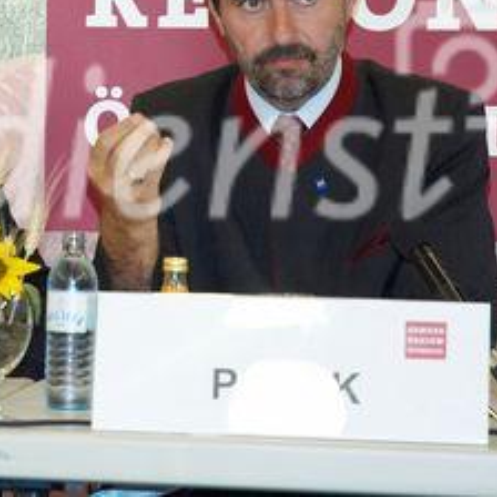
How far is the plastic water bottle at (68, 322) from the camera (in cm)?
491.0
